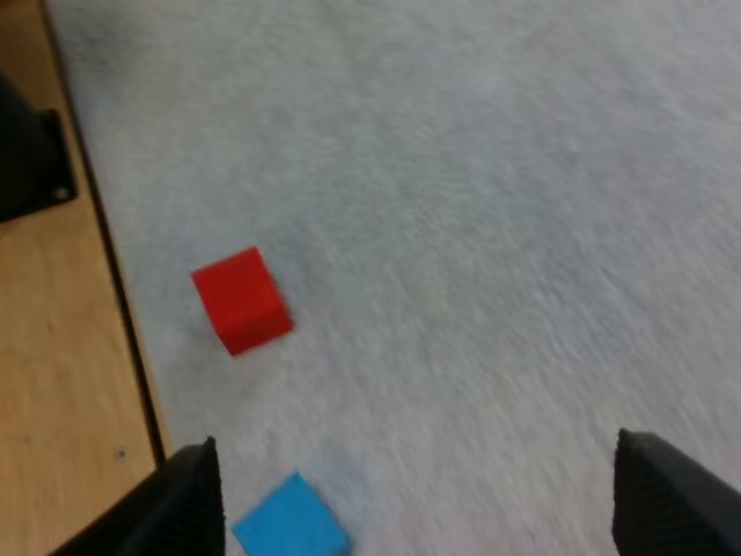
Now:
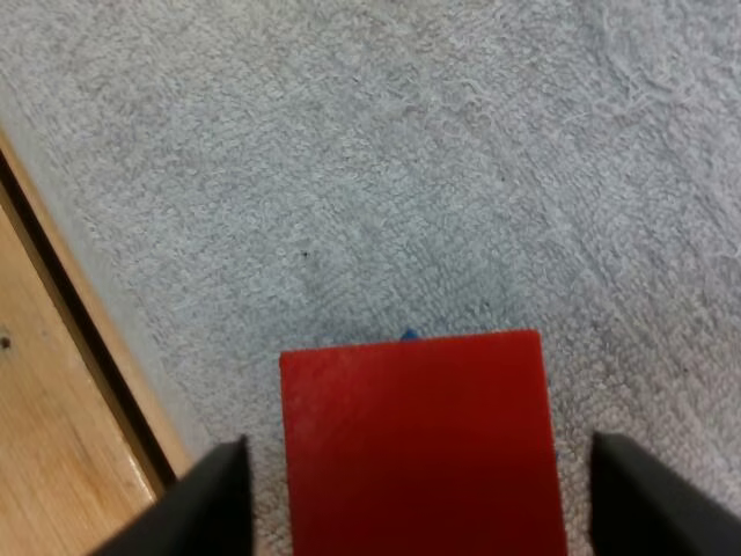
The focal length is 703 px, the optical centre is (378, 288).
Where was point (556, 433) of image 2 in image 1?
[368, 539]
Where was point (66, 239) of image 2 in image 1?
[163, 406]
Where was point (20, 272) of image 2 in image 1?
[138, 418]
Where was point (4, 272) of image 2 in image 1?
[131, 417]
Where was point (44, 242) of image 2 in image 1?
[152, 406]
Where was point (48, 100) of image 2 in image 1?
[171, 341]
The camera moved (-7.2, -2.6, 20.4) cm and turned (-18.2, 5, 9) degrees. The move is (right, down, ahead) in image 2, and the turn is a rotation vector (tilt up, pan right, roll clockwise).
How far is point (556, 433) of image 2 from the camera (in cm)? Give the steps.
In image 1: (368, 539)
Lens distortion: small
With the camera's turn undone = (368, 539) rotated by (18.2, -5, -9) degrees = (329, 310)
Shift in x = 329 - 556 = -227 px
Pixels from centre = 329 - 378 = -49 px
Depth = (focal length * move right - pixels from centre * move ahead) / shift = (703 * (-7.2) - (-49) * 20.4) / (-227) = (-5061.6 - (-999.6)) / (-227) = -4062 / (-227) = 17.9 cm
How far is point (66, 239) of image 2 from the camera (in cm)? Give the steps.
In image 1: (163, 406)
Lens distortion: small
With the camera's turn undone = (163, 406) rotated by (18.2, -5, -9) degrees = (100, 220)
Shift in x = 100 - 66 = 34 px
Pixels from centre = 100 - 378 = -278 px
Depth = (focal length * move right - pixels from centre * move ahead) / shift = (703 * (-7.2) - (-278) * 20.4) / 34 = (-5061.6 - (-5671.2)) / 34 = 609.6 / 34 = 17.9 cm
